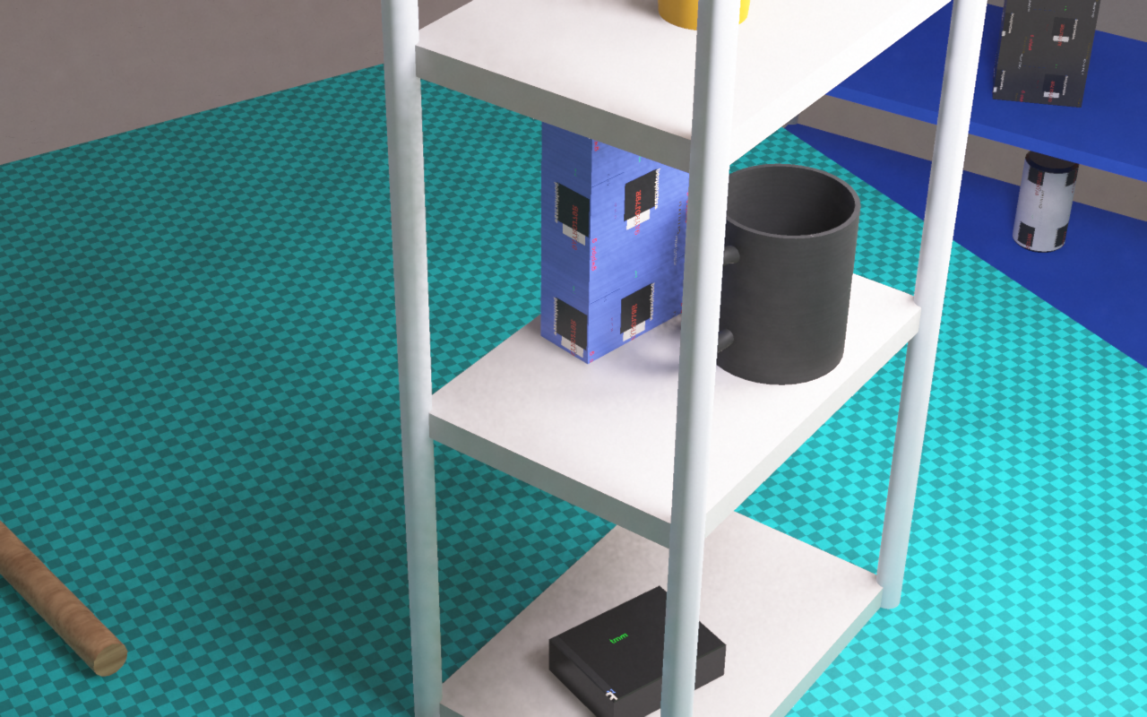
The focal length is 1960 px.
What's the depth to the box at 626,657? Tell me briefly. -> It's roughly 1.2 meters from the lens.
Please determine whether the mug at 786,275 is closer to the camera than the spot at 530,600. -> Yes.
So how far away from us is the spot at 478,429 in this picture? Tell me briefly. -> Roughly 1.1 meters from the viewpoint.
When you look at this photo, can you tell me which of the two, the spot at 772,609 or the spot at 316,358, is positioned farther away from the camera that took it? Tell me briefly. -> The spot at 316,358 is deeper.
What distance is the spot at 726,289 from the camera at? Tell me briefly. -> It's about 1.1 meters away.
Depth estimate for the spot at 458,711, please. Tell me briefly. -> Close to 1.2 meters.
